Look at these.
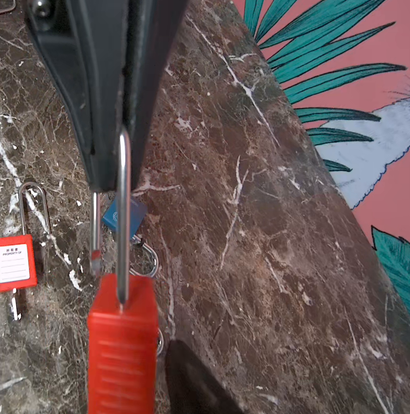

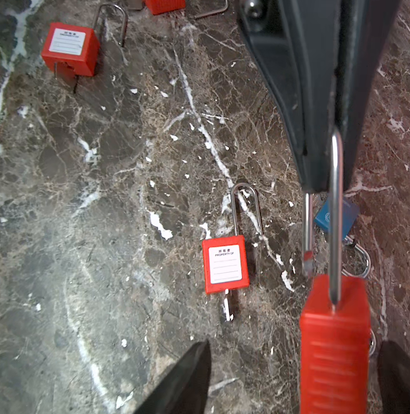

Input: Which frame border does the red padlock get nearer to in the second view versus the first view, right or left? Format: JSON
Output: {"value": "right"}
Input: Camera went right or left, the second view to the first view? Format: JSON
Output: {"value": "right"}
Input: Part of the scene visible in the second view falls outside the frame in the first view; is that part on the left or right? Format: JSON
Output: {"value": "left"}
